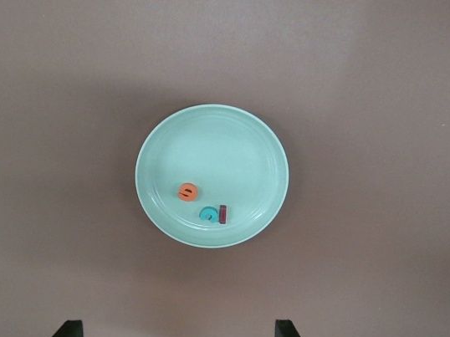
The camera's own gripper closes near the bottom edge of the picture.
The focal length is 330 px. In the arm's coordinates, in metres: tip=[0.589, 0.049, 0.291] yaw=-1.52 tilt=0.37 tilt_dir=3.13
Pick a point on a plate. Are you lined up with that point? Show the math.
Plate: at (217, 148)
Where the gripper would land: (197, 153)
Gap right in the image ~ 0.027 m
Gap up in the image ~ 0.007 m
Image right, in the arm's axes = (cos(yaw), sin(yaw)) = (cos(-1.52), sin(-1.52)) = (0.051, -0.999)
Image up, in the arm's axes = (-sin(yaw), cos(yaw)) = (0.999, 0.051)
Move = gap right * image right + gap up * image up = 0.027 * (0.051, -0.999) + 0.007 * (0.999, 0.051) = (0.008, -0.027) m
Goal = tip + move = (0.589, 0.049) + (0.008, -0.027) = (0.597, 0.022) m
Length of the move = sqrt(0.008**2 + (-0.027)**2) = 0.028 m
Lined up (within 0.02 m)? 0.028 >= 0.02, so no
